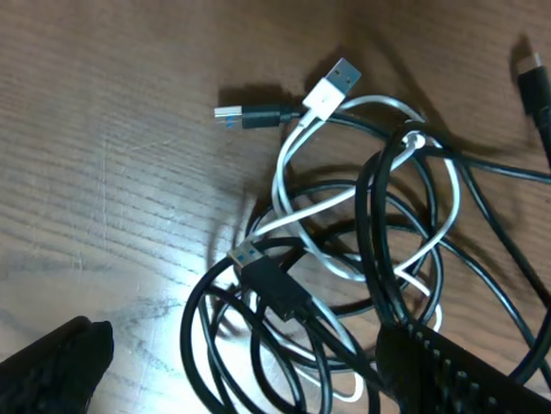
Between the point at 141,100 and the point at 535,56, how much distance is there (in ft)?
0.600

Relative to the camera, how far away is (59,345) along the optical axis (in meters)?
0.074

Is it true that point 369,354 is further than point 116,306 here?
Yes

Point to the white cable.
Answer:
[321,101]

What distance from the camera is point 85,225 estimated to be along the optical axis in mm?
190

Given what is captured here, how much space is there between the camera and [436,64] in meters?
0.179

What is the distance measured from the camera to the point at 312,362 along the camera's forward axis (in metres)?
0.218

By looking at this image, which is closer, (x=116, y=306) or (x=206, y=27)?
(x=206, y=27)

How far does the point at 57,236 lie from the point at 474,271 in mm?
229

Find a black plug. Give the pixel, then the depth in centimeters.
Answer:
(261, 115), 16.8 centimeters

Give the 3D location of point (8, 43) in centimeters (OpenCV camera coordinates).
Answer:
(-12.3, -7.5, 16.1)

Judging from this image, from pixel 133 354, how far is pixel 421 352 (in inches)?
7.32

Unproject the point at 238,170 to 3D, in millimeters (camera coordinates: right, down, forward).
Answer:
(-19, -18, 187)

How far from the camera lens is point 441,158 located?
0.187 m

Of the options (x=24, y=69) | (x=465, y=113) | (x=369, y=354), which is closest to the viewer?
(x=24, y=69)

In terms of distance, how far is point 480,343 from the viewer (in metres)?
0.230

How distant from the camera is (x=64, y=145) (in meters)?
0.177

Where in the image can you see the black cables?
(377,242)

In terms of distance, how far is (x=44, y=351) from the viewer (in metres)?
0.070

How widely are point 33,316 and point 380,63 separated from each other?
0.231 m
